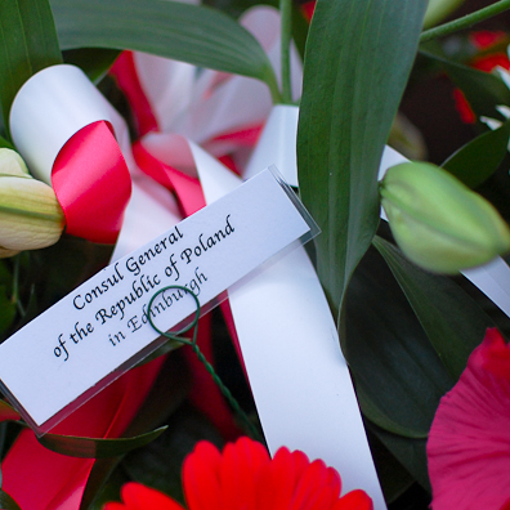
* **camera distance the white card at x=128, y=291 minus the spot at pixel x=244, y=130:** -12 centimetres
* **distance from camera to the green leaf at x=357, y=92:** 24 centimetres
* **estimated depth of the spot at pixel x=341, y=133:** 25 centimetres
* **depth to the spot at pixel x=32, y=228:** 26 centimetres
